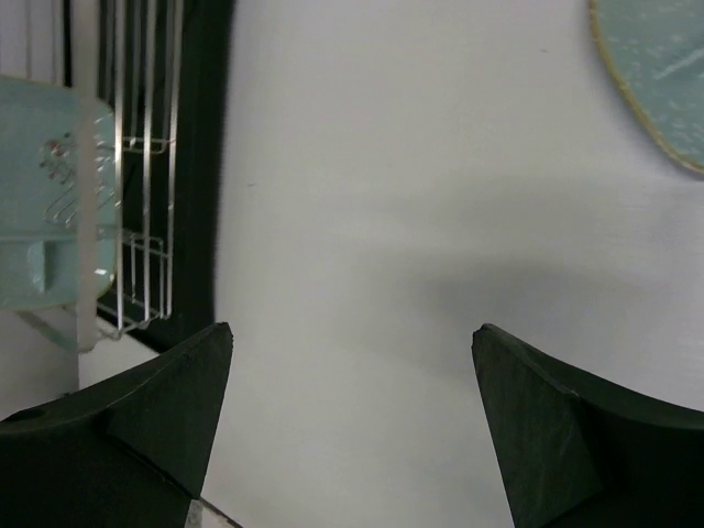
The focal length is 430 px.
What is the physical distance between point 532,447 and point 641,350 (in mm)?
181

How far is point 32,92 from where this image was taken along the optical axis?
0.36 metres

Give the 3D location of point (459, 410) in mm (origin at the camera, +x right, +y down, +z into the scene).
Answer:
(70, 100, 306)

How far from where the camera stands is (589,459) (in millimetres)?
76

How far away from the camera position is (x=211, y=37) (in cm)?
39.4

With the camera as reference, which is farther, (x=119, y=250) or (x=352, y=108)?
(x=119, y=250)

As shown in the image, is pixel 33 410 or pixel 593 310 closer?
pixel 33 410

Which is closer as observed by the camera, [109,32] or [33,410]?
[33,410]

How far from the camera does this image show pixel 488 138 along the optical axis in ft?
0.92

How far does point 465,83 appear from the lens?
287 millimetres

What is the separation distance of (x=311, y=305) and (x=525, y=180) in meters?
0.20

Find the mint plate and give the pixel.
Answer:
[659, 77]

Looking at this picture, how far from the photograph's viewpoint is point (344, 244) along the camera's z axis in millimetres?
357

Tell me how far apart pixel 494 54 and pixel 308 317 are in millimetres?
250

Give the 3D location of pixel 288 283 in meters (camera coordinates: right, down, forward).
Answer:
(-0.065, 0.013, 0.399)

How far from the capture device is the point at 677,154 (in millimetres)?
205

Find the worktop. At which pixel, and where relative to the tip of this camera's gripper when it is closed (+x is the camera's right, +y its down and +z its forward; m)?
(363,164), offset (0.006, -0.104, 0.192)

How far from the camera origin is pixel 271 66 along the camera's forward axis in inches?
15.44

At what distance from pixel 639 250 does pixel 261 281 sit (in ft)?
1.02
